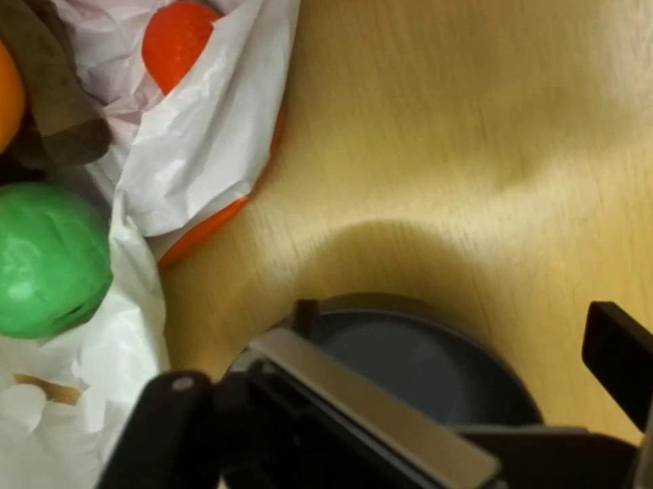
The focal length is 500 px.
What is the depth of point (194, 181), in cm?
24.5
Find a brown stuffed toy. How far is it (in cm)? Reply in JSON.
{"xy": [68, 129], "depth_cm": 24.1}
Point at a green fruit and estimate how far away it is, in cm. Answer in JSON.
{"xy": [24, 262], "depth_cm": 23.4}
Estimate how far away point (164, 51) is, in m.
0.223
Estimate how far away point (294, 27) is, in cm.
23.7
